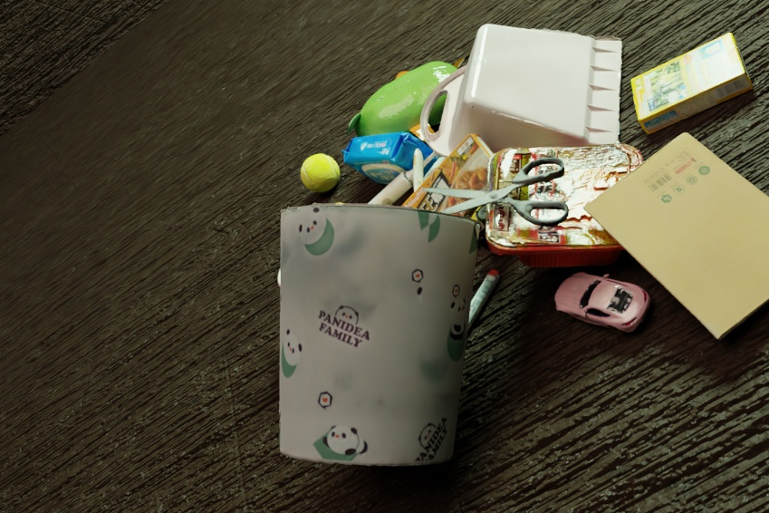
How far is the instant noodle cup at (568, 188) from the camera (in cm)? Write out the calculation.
Edges: (490, 163), (641, 163)
True size ≈ 17.6 cm
Size in the image = 641 - 490 = 151 px
Focal length ≈ 830 px
Depth = focal length · true size / size in the image = 830 · 17.6 / 151 = 96.7 cm
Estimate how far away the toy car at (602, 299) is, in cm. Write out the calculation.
Edges: (558, 287), (646, 313)
True size ≈ 10.0 cm
Size in the image = √((646 - 558)² + (313 - 287)²) = 92 px
Depth = focal length · true size / size in the image = 830 · 10.0 / 92 = 90.2 cm
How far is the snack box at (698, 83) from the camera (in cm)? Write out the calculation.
Edges: (634, 107), (742, 60)
True size ≈ 14.8 cm
Size in the image = √((742 - 634)² + (107 - 60)²) = 118 px
Depth = focal length · true size / size in the image = 830 · 14.8 / 118 = 104.1 cm
